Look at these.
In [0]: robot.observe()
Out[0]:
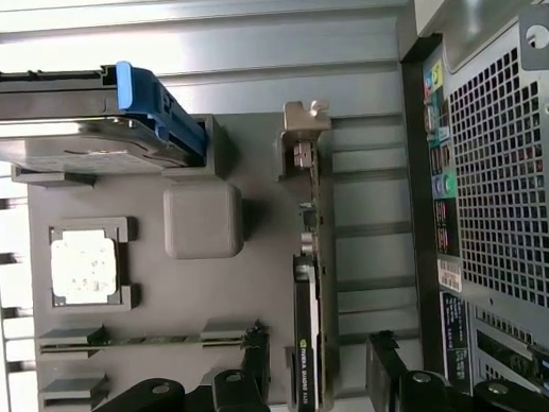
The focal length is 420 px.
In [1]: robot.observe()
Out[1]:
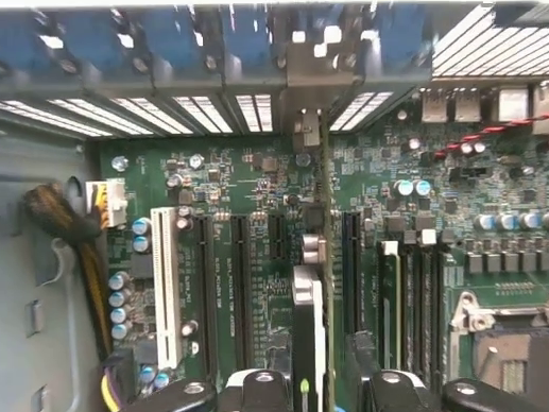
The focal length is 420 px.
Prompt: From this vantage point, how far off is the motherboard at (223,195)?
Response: 23.4 centimeters

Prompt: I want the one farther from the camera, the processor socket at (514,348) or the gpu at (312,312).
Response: the processor socket

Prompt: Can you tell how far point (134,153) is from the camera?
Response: 23.3 centimeters

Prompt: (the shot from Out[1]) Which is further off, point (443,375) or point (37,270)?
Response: point (443,375)

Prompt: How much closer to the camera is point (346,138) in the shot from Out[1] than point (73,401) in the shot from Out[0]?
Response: 4.6 centimeters

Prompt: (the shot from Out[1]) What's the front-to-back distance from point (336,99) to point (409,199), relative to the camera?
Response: 8.6 centimeters

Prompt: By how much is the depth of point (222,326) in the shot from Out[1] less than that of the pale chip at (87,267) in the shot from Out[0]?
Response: 5.2 centimeters

